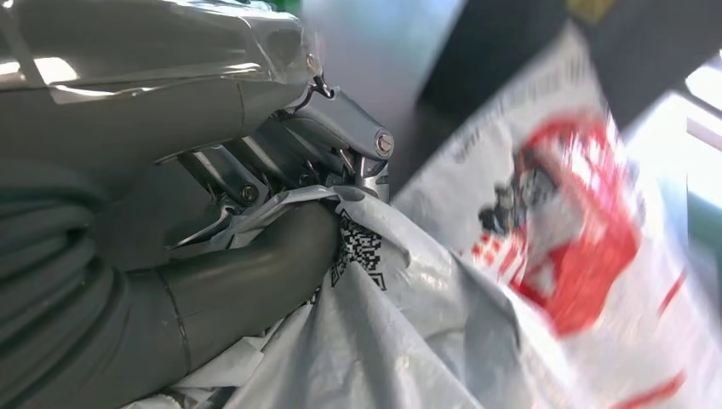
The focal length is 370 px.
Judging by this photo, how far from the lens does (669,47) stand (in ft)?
0.710

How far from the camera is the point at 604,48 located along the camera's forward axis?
0.234 m

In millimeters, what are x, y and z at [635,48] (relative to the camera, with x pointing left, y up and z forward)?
(-170, 98, 225)

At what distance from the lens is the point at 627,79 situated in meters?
0.238

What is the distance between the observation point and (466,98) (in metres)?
0.310

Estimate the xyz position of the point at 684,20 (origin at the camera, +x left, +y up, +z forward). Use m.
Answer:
(-0.182, 0.105, 0.205)

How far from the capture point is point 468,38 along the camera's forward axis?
27.8 cm

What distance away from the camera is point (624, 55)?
231 millimetres

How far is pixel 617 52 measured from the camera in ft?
0.760

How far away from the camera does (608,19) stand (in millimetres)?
223

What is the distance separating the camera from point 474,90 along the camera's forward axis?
302 millimetres

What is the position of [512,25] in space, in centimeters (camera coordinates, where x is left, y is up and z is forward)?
(-10.5, 12.7, 25.5)
